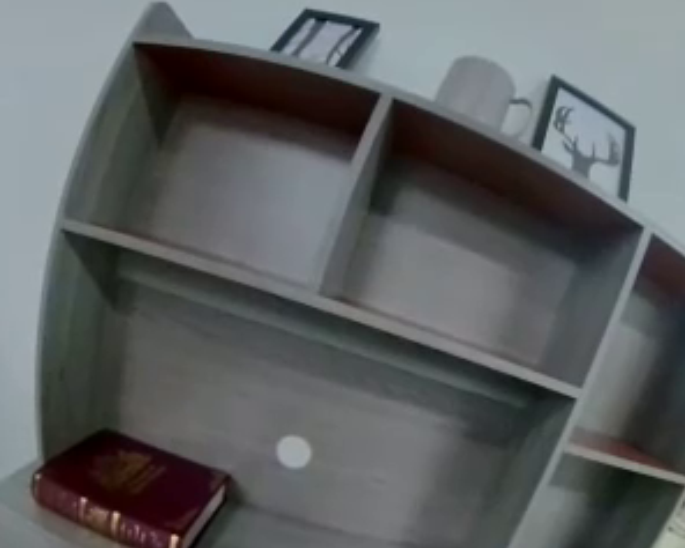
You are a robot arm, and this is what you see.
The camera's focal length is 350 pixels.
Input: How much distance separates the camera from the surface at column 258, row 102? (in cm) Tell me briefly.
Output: Close to 48.7cm.
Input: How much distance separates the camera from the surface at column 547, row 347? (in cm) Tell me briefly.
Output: Close to 42.3cm.
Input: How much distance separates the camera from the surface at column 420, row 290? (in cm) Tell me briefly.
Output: Close to 46.1cm.
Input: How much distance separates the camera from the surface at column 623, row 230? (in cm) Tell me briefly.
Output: Close to 34.1cm.
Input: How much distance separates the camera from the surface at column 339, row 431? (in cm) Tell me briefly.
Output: Close to 46.1cm.
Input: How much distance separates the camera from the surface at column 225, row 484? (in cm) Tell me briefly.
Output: Close to 46.3cm.
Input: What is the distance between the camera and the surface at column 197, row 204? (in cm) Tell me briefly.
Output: 50.4cm or so.
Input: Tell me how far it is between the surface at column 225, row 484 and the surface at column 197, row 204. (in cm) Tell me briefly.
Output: Straight line: 38.6cm.
